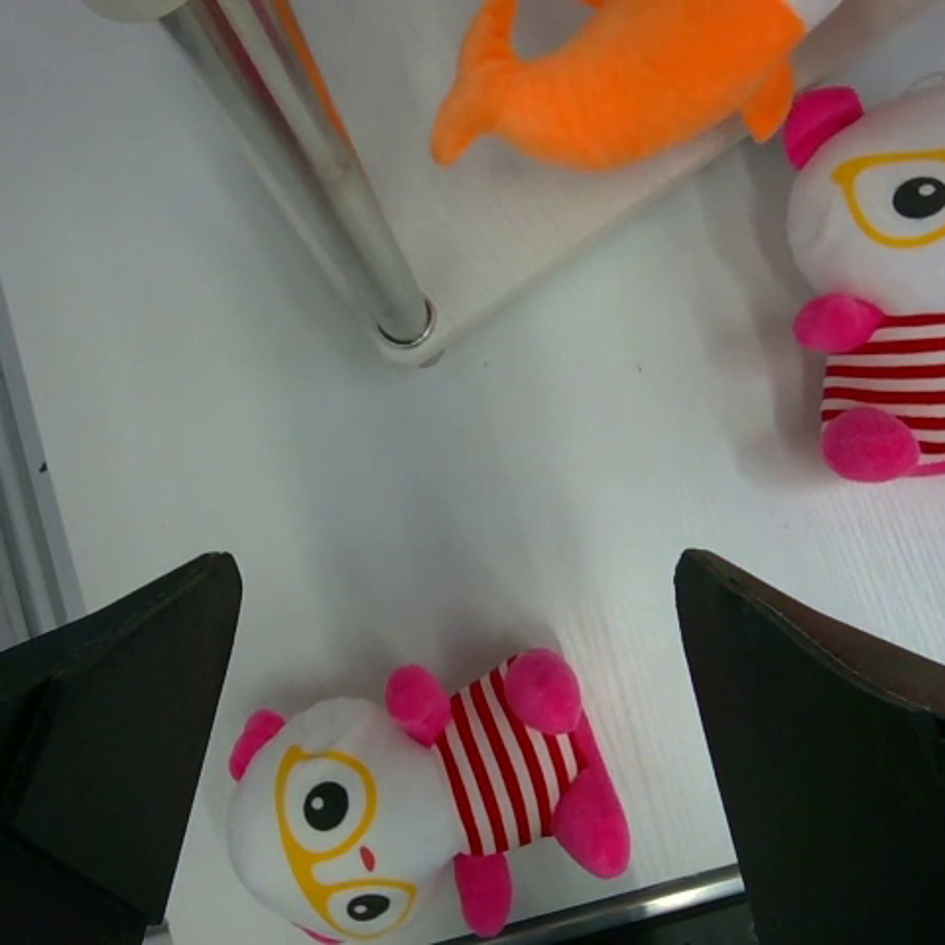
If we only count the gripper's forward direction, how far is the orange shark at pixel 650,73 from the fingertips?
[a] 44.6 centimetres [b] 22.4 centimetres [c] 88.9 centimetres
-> [b]
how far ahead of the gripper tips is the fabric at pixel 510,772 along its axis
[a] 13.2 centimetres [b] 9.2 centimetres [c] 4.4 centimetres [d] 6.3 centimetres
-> [c]
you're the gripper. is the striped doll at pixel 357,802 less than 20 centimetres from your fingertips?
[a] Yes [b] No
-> [b]
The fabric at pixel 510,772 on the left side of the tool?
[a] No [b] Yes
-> [a]
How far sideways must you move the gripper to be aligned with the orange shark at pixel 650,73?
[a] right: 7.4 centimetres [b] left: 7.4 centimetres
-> [a]
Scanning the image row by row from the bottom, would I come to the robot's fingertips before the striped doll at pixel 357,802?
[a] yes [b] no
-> [b]
